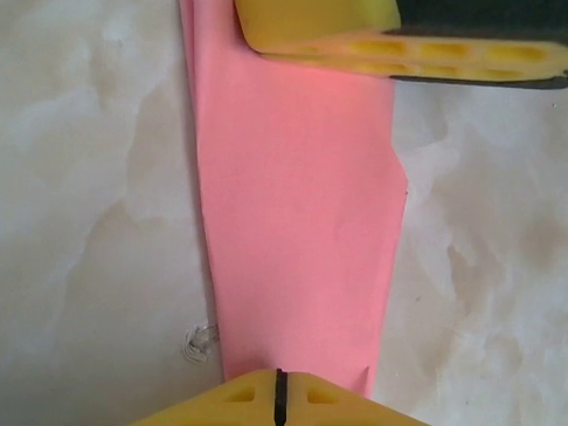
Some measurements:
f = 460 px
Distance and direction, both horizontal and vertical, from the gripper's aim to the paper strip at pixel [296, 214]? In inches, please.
That's 0.1 inches to the right and 1.2 inches up.
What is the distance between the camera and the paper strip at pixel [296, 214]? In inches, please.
Roughly 4.0 inches.
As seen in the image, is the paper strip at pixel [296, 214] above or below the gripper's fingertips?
The paper strip at pixel [296, 214] appears above the gripper's fingertips in the image.
